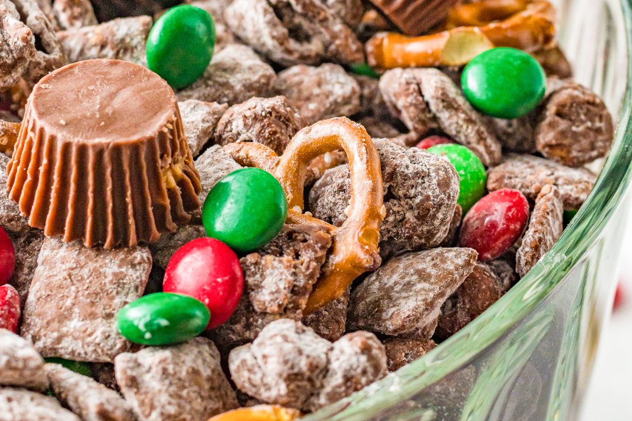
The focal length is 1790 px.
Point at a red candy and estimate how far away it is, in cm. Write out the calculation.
Location: (207, 276)
Opposite edges: (181, 247), (234, 308)
Span in the image = sqrt((234 - 181)^2 + (308 - 247)^2) = 81 px
Actual span: about 1.2 cm
Depth = focal length * actual span / span in the image = 1790 * 1.2 / 81 = 26.5 cm
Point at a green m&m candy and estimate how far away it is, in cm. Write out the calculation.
Location: (163, 319)
Opposite edges: (118, 322), (210, 314)
Span in the image = sqrt((210 - 118)^2 + (322 - 314)^2) = 92 px
Actual span: about 1.3 cm
Depth = focal length * actual span / span in the image = 1790 * 1.3 / 92 = 25.3 cm
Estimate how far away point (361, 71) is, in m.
0.315
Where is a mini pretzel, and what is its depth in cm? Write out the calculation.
Location: (359, 205)
Opposite edges: (305, 128), (359, 275)
Span in the image = sqrt((359 - 305)^2 + (275 - 128)^2) = 157 px
Actual span: about 2.3 cm
Depth = focal length * actual span / span in the image = 1790 * 2.3 / 157 = 26.2 cm
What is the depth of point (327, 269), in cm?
26.4
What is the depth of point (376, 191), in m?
0.266
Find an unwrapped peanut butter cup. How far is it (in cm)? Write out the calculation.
Location: (103, 156)
Opposite edges: (56, 70), (151, 241)
Span in the image = sqrt((151 - 56)^2 + (241 - 70)^2) = 196 px
Actual span: about 2.9 cm
Depth = focal length * actual span / span in the image = 1790 * 2.9 / 196 = 26.5 cm
